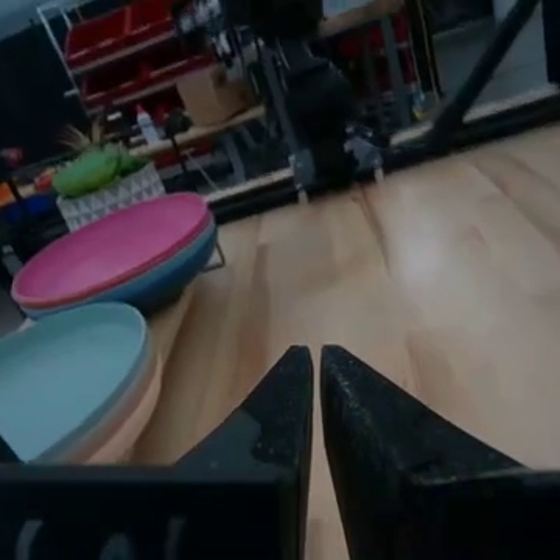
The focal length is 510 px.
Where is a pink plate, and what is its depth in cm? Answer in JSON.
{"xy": [120, 246], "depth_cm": 51.4}
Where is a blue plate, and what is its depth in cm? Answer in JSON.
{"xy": [154, 288], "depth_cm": 42.1}
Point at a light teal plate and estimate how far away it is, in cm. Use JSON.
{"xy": [47, 380], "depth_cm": 37.5}
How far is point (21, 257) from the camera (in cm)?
283.9
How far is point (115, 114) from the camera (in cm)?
333.1
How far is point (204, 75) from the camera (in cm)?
246.0
